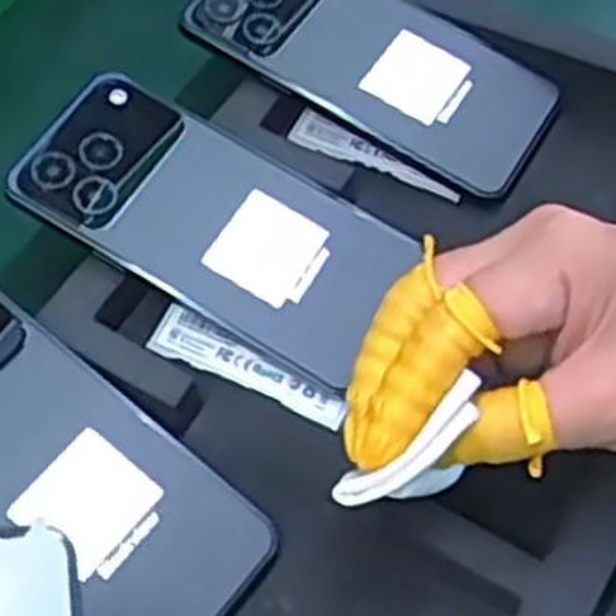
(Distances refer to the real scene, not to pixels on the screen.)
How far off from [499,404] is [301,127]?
202 millimetres

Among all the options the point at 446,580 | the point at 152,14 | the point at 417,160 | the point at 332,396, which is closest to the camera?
the point at 446,580

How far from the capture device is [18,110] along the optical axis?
1.691 ft

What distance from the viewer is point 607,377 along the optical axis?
301mm

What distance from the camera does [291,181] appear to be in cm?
43.5

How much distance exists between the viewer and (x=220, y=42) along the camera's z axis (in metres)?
0.463

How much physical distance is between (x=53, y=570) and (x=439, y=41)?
0.313 m

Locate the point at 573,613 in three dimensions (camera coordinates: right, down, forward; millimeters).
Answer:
(82, 95, 342)

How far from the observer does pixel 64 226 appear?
1.343 ft

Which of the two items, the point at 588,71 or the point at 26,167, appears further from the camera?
the point at 588,71

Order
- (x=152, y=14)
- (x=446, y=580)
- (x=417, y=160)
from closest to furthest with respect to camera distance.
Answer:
(x=446, y=580)
(x=417, y=160)
(x=152, y=14)

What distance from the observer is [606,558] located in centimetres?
35.6

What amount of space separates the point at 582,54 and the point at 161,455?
25.7cm

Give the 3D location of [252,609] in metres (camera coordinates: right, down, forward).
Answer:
(-0.019, 0.102, 0.365)

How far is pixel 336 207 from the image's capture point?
1.410ft

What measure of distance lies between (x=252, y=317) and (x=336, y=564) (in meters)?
0.097

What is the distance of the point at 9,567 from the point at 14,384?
0.131 metres

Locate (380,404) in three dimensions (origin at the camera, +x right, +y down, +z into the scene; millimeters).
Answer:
(21, 28, 310)

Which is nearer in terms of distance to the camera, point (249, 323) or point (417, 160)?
point (249, 323)

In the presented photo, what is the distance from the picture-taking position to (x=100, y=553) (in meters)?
0.356

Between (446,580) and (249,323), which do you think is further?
(249,323)

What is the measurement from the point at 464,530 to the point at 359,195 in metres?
0.150

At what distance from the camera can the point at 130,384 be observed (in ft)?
1.265
